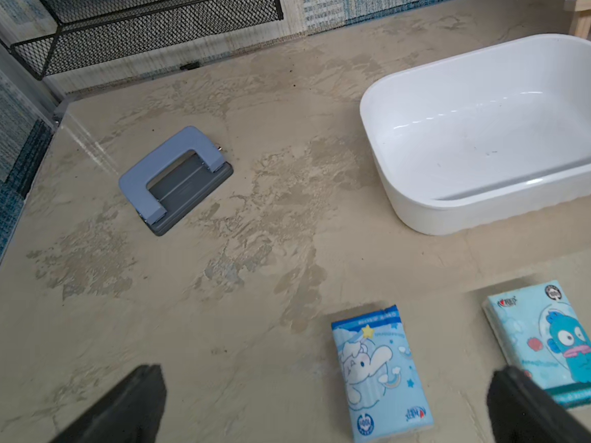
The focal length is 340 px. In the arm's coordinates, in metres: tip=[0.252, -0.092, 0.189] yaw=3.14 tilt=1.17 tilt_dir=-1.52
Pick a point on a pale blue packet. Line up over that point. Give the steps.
Pale blue packet: pixel (383, 387)
Spot straight below the gripper: (361, 442)
Error right in the picture ≈ 0.016 m
Error up in the picture ≈ 0.027 m
Picture right, in the arm's axes = (cos(yaw), sin(yaw)) = (cos(3.14), sin(3.14)) = (-1.000, 0.002)
Picture up, in the arm's axes = (-sin(yaw), cos(yaw)) = (-0.002, -1.000)
Move = error right × picture right + error up × picture up = 0.016 × (-1.000, 0.002) + 0.027 × (-0.002, -1.000) = (-0.016, -0.027) m
Target = tip + move = (0.252, -0.092) + (-0.016, -0.027) = (0.236, -0.119) m
Length of the move = √((-0.016)² + (-0.027)²) = 0.031 m
Lined up before moving (within 0.02 m)? 0.031 ≥ 0.02, so no
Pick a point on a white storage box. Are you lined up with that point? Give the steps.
White storage box: pixel (509, 128)
Spot straight below the gripper: (361, 442)
Error right in the picture ≈ 0.173 m
Error up in the picture ≈ 0.254 m
Picture right, in the arm's axes = (cos(yaw), sin(yaw)) = (cos(3.14), sin(3.14)) = (-1.000, 0.002)
Picture up, in the arm's axes = (-sin(yaw), cos(yaw)) = (-0.002, -1.000)
Move = error right × picture right + error up × picture up = 0.173 × (-1.000, 0.002) + 0.254 × (-0.002, -1.000) = (-0.174, -0.254) m
Target = tip + move = (0.252, -0.092) + (-0.174, -0.254) = (0.078, -0.346) m
Length of the move = √((-0.174)² + (-0.254)²) = 0.308 m
Lined up (within 0.02 m)? 0.308 ≥ 0.02, so no
